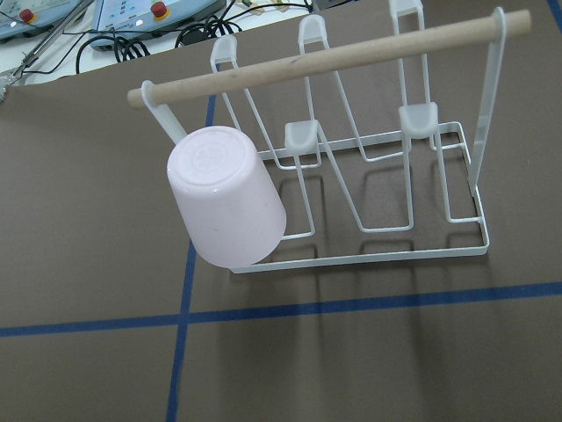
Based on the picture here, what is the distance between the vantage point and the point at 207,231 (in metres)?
0.27

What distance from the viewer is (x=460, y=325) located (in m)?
0.31

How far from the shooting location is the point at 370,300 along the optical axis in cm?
34.2

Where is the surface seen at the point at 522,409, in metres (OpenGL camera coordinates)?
(0.165, -0.137, -0.277)

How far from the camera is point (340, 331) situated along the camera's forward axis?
337mm

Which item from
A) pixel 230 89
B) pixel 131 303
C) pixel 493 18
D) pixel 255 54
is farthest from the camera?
pixel 255 54

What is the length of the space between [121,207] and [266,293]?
0.22 metres

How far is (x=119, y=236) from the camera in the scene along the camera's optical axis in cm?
45.4

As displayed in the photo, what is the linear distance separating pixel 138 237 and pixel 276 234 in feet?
0.72

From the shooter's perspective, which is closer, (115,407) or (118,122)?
(115,407)

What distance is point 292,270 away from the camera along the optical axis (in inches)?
14.77

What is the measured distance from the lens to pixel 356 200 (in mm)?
391

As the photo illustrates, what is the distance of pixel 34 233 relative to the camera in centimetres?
49.5

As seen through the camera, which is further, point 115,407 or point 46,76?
point 46,76

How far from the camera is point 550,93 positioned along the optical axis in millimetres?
388

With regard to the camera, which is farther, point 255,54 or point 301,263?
point 255,54

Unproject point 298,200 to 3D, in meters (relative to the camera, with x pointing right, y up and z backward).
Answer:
(0.016, 0.009, -0.408)

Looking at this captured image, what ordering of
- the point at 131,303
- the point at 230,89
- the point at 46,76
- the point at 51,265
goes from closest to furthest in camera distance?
the point at 230,89
the point at 131,303
the point at 51,265
the point at 46,76

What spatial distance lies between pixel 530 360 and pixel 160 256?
0.34m

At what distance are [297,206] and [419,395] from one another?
196 mm

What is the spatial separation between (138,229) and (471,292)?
1.110 ft

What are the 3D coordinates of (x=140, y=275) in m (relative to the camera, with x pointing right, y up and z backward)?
(-0.146, -0.068, -0.421)

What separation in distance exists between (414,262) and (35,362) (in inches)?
15.02
